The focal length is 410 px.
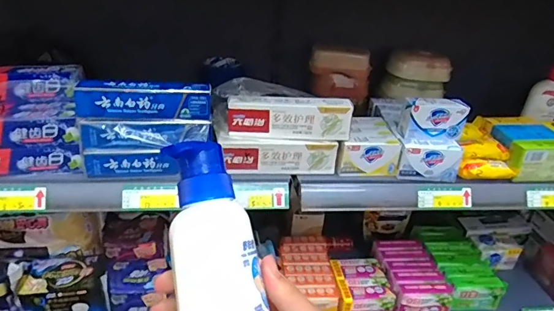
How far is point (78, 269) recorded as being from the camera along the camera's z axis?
79.0 centimetres

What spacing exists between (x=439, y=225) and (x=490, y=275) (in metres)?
0.177

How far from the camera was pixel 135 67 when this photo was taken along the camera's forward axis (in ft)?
2.826

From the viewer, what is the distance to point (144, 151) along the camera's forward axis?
0.616 metres

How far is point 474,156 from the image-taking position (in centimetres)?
70.5

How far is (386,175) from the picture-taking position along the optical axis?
69.5 centimetres

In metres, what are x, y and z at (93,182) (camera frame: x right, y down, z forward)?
(-0.279, 0.041, 0.625)

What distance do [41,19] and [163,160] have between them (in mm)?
400

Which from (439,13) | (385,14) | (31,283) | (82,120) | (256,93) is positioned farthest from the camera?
(385,14)

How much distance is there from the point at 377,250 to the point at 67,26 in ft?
2.684

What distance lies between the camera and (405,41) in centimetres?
104.4

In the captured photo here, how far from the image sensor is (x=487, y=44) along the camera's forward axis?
87.7cm

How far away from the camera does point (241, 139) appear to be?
2.129 ft

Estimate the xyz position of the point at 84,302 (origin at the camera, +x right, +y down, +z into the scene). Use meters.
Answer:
(-0.357, 0.274, 0.765)

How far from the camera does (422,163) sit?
677 mm

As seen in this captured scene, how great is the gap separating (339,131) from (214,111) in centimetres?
20.3

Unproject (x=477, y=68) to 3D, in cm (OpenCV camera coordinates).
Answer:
(47.7, -20.6, 97.7)

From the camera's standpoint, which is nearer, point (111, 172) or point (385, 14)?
point (111, 172)

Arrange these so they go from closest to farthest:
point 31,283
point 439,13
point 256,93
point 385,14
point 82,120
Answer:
point 82,120
point 256,93
point 31,283
point 439,13
point 385,14

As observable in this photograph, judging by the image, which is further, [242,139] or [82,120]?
[242,139]

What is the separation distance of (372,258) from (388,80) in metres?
0.407

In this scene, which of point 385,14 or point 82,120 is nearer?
point 82,120

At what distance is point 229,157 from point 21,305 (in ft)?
1.571
